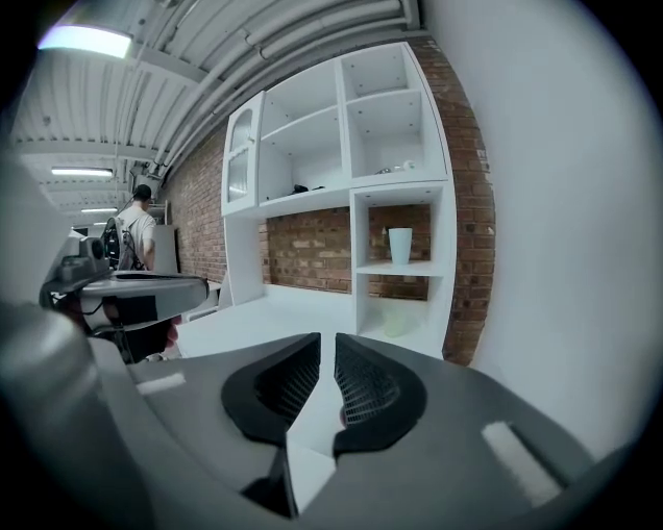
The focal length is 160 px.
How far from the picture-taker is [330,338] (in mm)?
563

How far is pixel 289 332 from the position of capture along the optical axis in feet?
2.029

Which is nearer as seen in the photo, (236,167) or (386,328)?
(386,328)

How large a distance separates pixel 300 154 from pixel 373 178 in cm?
54.8

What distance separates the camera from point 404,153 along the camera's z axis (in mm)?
555

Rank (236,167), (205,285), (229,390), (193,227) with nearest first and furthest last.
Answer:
(229,390) < (205,285) < (236,167) < (193,227)

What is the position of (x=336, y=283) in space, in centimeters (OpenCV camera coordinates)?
(2.7, 10.7, 89.4)

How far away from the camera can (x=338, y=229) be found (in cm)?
83.8

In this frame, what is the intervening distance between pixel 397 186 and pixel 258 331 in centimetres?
76.0

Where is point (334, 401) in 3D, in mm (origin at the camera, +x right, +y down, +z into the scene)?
(5, 323, 307)

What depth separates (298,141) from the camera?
2.022ft

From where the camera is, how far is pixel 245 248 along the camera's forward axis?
94.2 centimetres

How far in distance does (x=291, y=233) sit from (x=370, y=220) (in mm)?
501

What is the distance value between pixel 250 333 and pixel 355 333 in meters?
0.443

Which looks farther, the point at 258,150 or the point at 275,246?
the point at 275,246

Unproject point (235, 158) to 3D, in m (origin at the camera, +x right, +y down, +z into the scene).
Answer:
(-0.529, -0.577, 0.681)

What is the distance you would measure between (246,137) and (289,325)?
3.200ft

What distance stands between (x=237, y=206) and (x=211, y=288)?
1026 millimetres

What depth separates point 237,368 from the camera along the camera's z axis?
0.056 metres

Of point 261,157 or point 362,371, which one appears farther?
point 261,157

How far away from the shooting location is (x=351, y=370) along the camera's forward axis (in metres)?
0.088

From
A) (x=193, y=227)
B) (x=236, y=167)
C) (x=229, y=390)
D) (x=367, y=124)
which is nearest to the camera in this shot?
(x=229, y=390)

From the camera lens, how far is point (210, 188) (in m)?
1.365
